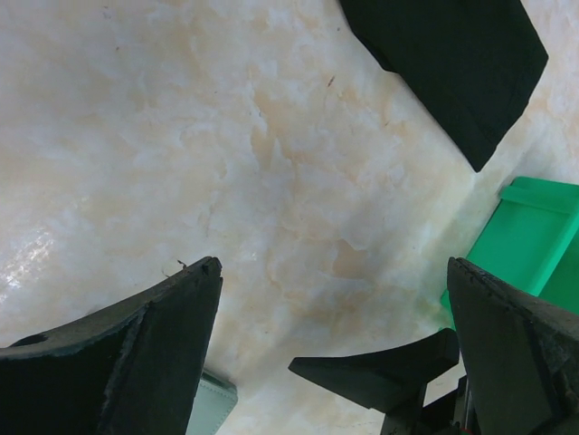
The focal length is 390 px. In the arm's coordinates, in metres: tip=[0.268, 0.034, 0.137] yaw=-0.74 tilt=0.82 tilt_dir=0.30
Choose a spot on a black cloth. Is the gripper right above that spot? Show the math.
Black cloth: at (460, 47)
Going straight down, the gripper lands at: (241, 215)
Offset right in the image ≈ 0.170 m
Offset up in the image ≈ 0.122 m
Image right, in the arm's axes = (cos(yaw), sin(yaw)) = (cos(-0.74), sin(-0.74)) = (0.738, -0.674)
Image up, in the arm's axes = (-sin(yaw), cos(yaw)) = (0.674, 0.738)
Move = offset right × image right + offset up × image up = 0.170 × (0.738, -0.674) + 0.122 × (0.674, 0.738) = (0.208, -0.025) m
New position = tip + move = (0.268, 0.034) + (0.208, -0.025) = (0.476, 0.009) m
Distance to move = √(0.208² + (-0.025)²) = 0.209 m
Lined up (within 0.02 m)? 0.209 ≥ 0.02, so no
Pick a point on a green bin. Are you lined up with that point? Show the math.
Green bin: at (556, 244)
Going straight down, the gripper lands at: (241, 215)
Offset right in the image ≈ 0.227 m
Offset up in the image ≈ -0.029 m
Image right, in the arm's axes = (cos(yaw), sin(yaw)) = (cos(-0.74), sin(-0.74)) = (0.738, -0.674)
Image up, in the arm's axes = (-sin(yaw), cos(yaw)) = (0.674, 0.738)
Move = offset right × image right + offset up × image up = 0.227 × (0.738, -0.674) + (-0.029) × (0.674, 0.738) = (0.148, -0.174) m
New position = tip + move = (0.268, 0.034) + (0.148, -0.174) = (0.416, -0.140) m
Distance to move = √(0.148² + (-0.174)²) = 0.228 m
Lined up (within 0.02 m)? 0.228 ≥ 0.02, so no
